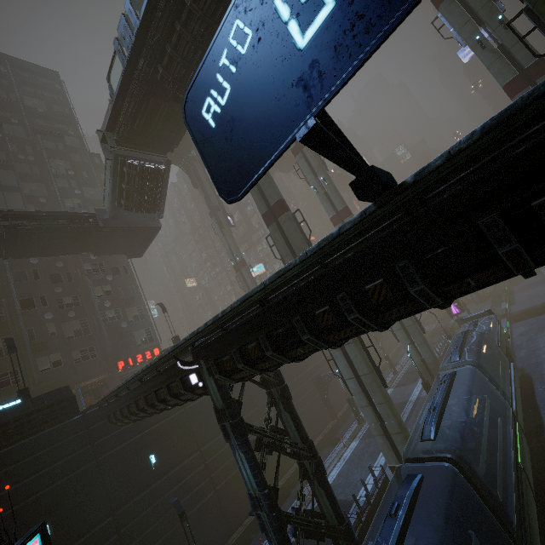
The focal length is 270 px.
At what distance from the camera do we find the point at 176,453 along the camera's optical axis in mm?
19422

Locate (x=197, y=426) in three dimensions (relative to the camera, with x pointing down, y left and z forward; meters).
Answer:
(11.92, 5.85, 21.14)

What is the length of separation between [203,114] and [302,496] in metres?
12.9

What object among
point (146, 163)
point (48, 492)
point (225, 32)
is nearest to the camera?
point (225, 32)

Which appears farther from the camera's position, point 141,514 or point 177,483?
point 177,483

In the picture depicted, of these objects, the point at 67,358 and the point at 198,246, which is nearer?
the point at 67,358

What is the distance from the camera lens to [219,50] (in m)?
3.72

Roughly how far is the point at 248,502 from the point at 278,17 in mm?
27317

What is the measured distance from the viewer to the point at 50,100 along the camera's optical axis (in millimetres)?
39500

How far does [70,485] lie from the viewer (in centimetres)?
1523

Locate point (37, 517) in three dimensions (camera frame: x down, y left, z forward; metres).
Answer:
(12.68, 12.19, 14.11)

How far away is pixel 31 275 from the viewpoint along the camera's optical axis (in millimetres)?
26969

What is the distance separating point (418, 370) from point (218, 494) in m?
19.2

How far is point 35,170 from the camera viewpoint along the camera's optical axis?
33.6 m

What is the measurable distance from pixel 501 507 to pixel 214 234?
222 ft

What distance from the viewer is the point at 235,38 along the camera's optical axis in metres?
3.52

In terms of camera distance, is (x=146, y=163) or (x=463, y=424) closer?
(x=463, y=424)

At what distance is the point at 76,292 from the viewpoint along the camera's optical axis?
98.8 ft

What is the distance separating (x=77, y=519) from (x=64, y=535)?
0.71 meters

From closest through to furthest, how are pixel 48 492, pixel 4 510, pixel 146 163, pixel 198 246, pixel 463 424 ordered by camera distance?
pixel 463 424, pixel 4 510, pixel 48 492, pixel 146 163, pixel 198 246

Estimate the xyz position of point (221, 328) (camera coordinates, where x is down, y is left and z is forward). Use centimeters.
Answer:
(166, 151, 812)

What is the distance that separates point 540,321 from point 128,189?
46506mm

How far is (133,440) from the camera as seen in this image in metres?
18.0
